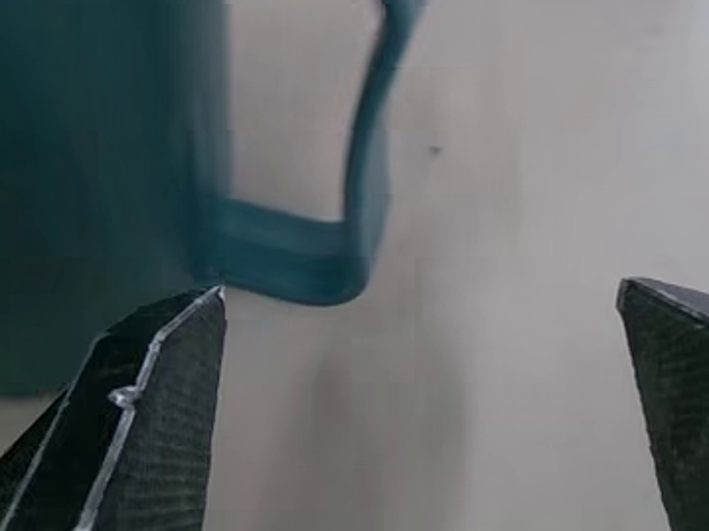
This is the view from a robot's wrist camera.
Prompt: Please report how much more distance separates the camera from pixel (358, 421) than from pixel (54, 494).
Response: 70 millimeters

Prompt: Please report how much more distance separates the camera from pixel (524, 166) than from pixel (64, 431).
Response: 103 millimeters

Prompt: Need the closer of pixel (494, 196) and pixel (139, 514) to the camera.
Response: pixel (139, 514)

